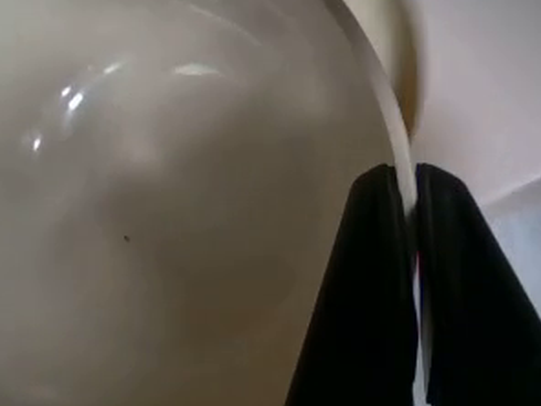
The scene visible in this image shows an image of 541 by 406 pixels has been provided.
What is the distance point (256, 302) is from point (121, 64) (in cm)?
7.9

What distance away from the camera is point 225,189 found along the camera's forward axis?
0.182 m

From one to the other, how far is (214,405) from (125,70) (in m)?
0.098

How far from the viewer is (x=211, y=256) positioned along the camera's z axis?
0.185 metres

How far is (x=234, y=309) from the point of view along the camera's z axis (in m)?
0.182

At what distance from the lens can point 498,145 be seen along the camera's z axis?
0.212 meters

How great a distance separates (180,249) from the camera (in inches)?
7.37

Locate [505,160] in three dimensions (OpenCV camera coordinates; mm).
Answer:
(87, -16, 211)

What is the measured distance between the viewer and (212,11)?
0.531 feet

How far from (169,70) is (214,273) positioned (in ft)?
0.200

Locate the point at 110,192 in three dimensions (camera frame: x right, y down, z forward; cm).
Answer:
(-4.7, -0.3, 18.9)

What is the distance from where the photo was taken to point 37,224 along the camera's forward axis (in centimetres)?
18.5

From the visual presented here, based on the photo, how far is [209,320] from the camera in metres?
0.183

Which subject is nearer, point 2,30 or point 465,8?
point 2,30

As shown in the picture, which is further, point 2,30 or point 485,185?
point 485,185

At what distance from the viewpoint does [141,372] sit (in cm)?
17.9

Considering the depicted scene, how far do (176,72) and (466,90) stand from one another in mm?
108

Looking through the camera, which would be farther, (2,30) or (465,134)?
(465,134)

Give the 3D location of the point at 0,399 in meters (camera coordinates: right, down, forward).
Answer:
(-0.069, 0.051, 0.167)

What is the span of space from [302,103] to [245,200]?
0.117 ft
